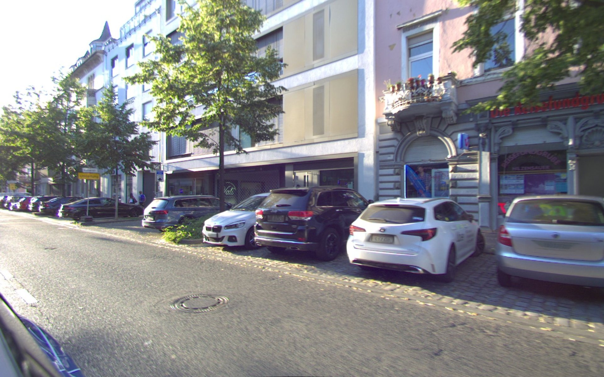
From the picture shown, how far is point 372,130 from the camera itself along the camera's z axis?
513 inches

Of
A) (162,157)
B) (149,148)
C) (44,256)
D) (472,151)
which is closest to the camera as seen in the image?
(44,256)

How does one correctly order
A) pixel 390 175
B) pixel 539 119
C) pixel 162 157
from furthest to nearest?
1. pixel 162 157
2. pixel 390 175
3. pixel 539 119

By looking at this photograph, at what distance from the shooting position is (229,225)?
27.9 feet

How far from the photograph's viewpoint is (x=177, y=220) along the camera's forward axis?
11659 millimetres

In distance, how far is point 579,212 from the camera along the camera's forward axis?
14.2 ft

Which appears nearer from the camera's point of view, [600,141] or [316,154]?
[600,141]

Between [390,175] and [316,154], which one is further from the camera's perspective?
[316,154]

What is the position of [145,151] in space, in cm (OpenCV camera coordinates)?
(-861, -199, 1780)

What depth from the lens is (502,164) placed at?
10.8 meters

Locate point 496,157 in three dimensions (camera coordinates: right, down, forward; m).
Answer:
(6.55, -0.96, 10.34)

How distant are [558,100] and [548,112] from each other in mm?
378

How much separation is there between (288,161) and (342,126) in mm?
3490

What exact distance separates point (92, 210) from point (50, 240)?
28.7 ft

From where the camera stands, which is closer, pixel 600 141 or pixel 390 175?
pixel 600 141

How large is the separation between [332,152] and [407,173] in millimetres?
3473

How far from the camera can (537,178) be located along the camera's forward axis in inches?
403

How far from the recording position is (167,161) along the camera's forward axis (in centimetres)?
2457

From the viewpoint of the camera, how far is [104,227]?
1588 cm

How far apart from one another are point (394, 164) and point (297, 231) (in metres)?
7.19

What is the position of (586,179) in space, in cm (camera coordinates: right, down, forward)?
(844, -22, 916)

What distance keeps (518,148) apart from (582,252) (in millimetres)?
7404

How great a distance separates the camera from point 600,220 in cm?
421
